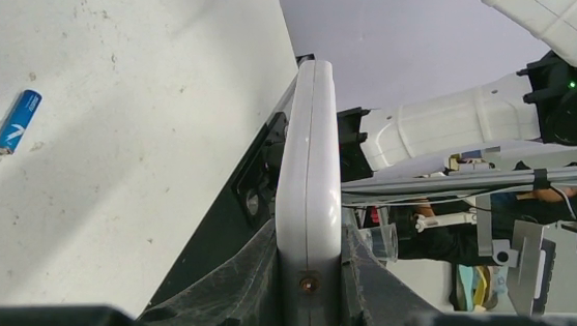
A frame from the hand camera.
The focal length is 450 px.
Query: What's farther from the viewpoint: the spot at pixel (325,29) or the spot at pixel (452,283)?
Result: spot at pixel (452,283)
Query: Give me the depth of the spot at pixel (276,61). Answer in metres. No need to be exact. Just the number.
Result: 0.69
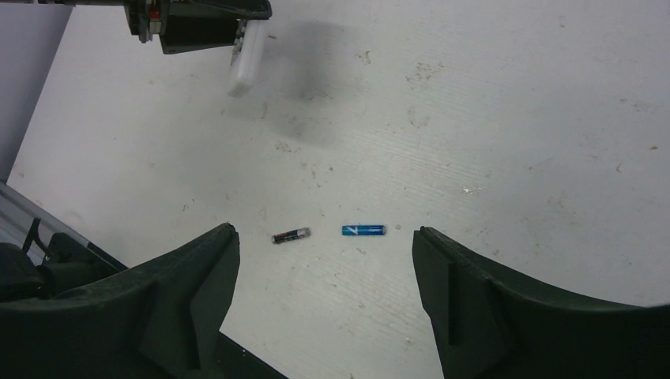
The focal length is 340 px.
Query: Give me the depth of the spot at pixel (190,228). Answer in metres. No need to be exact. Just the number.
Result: 0.43
